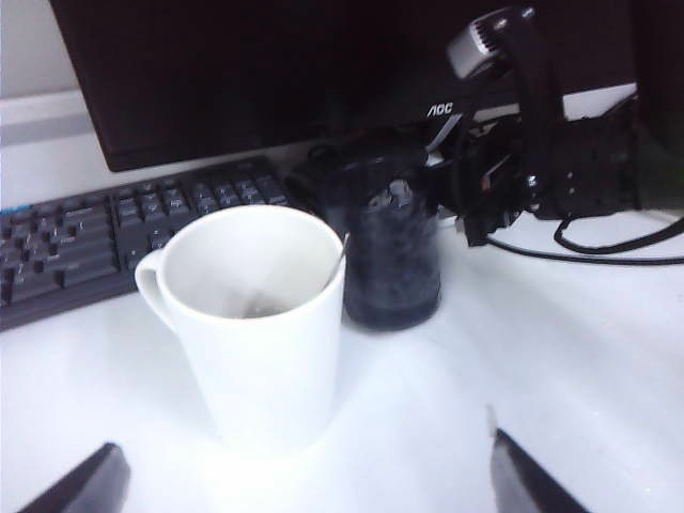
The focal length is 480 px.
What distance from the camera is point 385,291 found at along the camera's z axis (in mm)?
317

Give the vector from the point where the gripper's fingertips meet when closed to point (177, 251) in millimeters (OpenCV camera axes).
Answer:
(-72, -41, 134)

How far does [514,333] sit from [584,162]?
0.459 feet

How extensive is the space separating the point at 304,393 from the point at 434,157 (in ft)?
1.21

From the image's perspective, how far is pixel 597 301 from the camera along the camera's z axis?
14.82 inches

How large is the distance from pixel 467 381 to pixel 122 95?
0.30 meters

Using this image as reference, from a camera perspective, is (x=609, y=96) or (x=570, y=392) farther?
(x=609, y=96)

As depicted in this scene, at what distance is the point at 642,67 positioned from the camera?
0.753 ft

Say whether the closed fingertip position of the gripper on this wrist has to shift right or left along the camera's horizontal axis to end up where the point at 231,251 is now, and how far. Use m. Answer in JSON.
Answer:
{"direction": "left", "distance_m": 0.054}

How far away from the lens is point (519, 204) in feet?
0.95

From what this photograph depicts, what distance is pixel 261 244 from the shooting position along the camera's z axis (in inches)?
10.28

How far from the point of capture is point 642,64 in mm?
228

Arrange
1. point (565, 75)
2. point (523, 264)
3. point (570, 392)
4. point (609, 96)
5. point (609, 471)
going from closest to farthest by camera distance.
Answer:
point (609, 471)
point (570, 392)
point (523, 264)
point (565, 75)
point (609, 96)

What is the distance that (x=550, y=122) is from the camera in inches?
10.32

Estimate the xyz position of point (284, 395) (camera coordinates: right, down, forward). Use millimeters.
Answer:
(-32, 66, 232)

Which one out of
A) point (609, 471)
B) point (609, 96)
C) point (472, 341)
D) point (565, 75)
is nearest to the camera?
point (609, 471)

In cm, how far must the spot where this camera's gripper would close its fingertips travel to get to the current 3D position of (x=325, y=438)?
20.4

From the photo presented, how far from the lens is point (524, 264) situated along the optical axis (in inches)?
16.10

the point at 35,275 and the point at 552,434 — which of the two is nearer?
the point at 552,434

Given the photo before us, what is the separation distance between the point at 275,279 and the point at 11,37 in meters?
0.29

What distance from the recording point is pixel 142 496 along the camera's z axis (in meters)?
0.26

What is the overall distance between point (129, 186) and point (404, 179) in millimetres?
272

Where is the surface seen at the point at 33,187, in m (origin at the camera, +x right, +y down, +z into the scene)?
(-0.279, -0.062, 0.429)

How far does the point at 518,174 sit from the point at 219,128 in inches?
8.62

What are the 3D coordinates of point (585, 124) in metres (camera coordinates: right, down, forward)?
(0.125, -0.071, 0.261)

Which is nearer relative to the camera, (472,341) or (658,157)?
(658,157)

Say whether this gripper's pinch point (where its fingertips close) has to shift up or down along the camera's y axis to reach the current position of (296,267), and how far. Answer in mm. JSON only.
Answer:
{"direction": "up", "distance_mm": 32}
